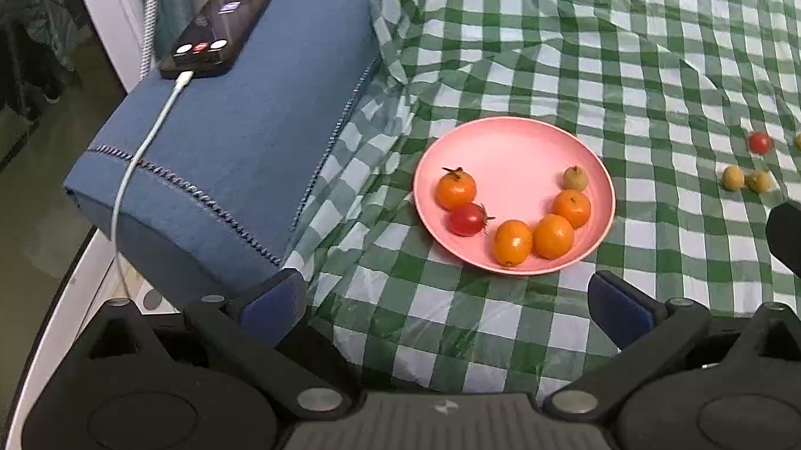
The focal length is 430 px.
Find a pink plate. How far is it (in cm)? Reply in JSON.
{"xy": [508, 153], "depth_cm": 47.0}
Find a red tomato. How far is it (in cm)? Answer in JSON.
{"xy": [467, 218], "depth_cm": 39.4}
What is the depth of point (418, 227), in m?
0.406
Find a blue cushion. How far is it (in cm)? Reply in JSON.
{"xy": [240, 141], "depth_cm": 31.0}
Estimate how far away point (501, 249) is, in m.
0.369
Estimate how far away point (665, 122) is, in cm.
51.2
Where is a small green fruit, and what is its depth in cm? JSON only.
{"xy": [575, 177], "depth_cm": 42.6}
